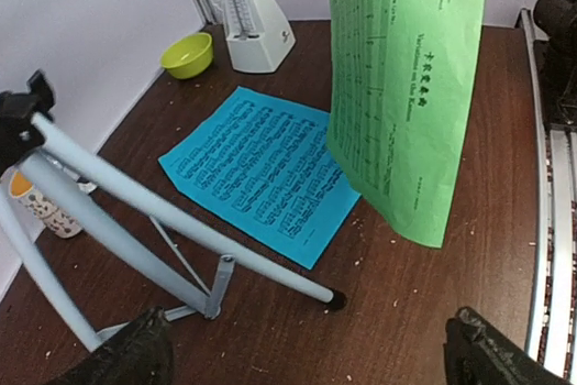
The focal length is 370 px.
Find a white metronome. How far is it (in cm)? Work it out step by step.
Position in the image: (259, 37)
Edge pixels: (224, 21), (279, 7)
Apparent span = √((279 - 224)² + (21 - 7)²) = 57 px
True span ≈ 9.8 cm
Distance = focal length × true span / apparent span = 370 × 9.8 / 57 = 63.6 cm
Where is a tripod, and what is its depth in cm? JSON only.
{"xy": [13, 131], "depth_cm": 14.3}
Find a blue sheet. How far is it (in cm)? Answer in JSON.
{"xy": [257, 166], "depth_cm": 49.9}
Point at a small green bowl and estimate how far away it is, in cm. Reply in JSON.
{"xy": [197, 45], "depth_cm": 72.4}
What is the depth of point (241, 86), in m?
0.63
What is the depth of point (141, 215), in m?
0.49
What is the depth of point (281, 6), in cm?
82.0
